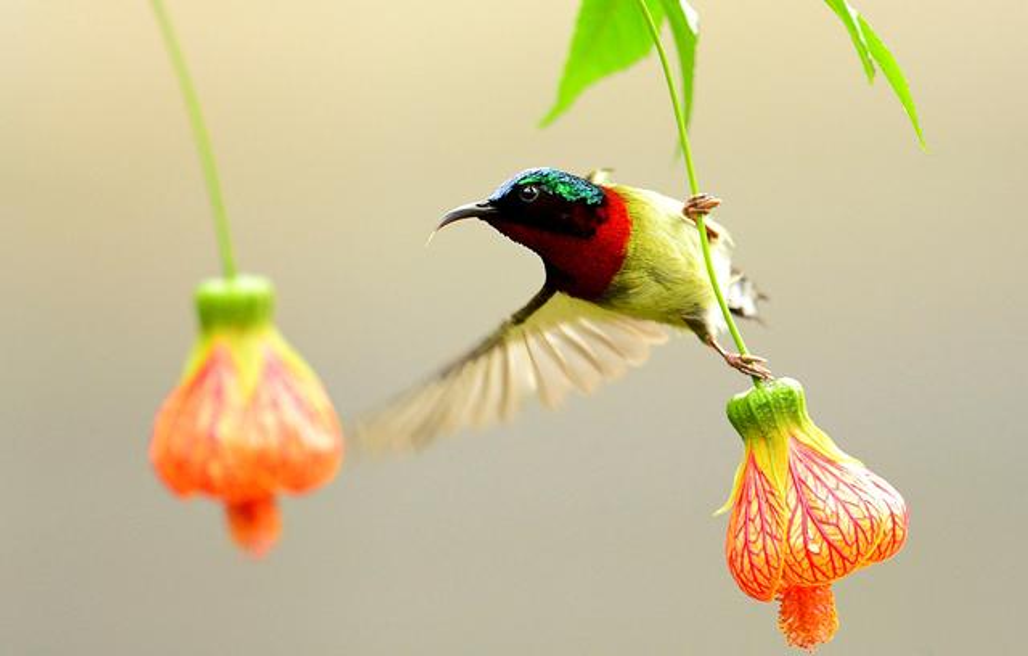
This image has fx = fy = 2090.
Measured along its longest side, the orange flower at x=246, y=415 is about 43 mm.
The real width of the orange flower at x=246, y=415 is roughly 27 mm.
